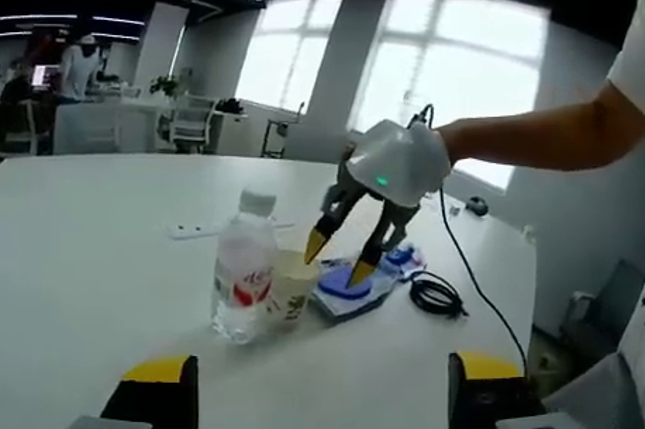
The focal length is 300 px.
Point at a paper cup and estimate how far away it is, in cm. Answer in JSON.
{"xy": [295, 279], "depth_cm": 32.6}
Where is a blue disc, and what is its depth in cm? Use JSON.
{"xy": [333, 283], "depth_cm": 47.1}
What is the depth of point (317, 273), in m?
0.350
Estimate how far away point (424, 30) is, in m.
2.342
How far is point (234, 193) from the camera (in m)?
0.760
